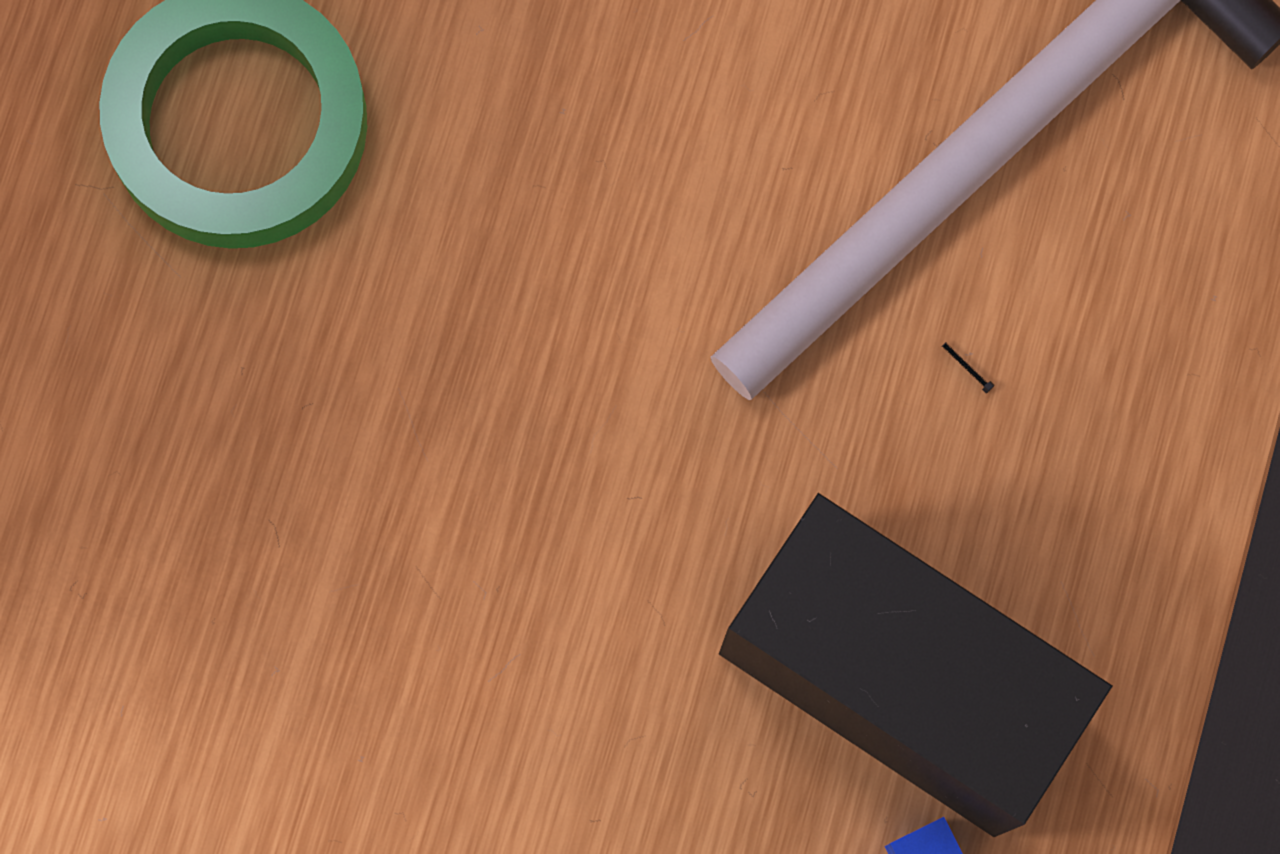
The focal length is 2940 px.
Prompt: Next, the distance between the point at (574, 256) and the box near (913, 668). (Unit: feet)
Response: 0.8ft

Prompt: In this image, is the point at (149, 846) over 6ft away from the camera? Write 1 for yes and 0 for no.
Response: 0

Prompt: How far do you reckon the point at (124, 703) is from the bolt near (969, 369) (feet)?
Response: 1.2ft

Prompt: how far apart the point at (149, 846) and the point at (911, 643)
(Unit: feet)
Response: 1.1ft

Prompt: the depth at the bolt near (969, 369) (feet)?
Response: 4.1ft

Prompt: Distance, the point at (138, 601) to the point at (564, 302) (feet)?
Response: 0.7ft

